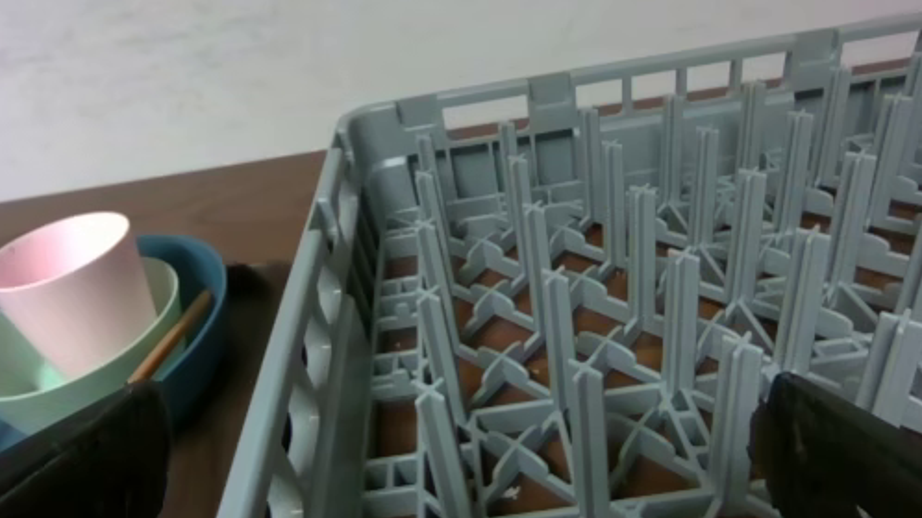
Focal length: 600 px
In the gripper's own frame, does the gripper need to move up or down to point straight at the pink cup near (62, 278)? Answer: Down
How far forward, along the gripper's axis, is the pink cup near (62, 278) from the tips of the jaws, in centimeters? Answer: 18.8 cm
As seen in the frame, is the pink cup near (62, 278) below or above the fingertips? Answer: Above
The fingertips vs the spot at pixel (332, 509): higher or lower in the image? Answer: Higher
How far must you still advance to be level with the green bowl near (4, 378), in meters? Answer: 0.195 m
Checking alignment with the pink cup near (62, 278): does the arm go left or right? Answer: Left
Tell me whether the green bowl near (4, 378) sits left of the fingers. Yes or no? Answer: Yes
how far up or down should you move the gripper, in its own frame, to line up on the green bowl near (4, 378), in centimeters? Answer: Down 15.7 cm
